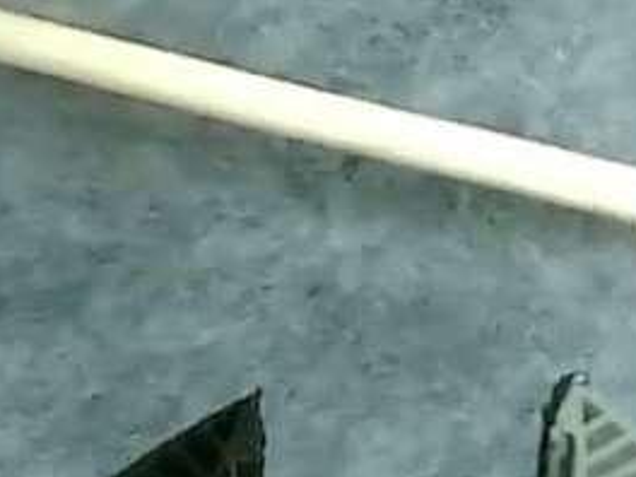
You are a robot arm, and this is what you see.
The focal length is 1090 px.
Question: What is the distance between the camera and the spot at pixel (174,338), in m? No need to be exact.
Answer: ~0.14 m

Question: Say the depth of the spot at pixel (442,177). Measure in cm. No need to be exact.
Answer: ~13 cm

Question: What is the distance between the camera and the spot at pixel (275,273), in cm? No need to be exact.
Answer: ~13 cm

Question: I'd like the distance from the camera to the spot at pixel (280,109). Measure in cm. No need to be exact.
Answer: ~12 cm

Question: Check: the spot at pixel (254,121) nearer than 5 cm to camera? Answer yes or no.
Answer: no

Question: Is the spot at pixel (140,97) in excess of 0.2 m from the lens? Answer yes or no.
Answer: no

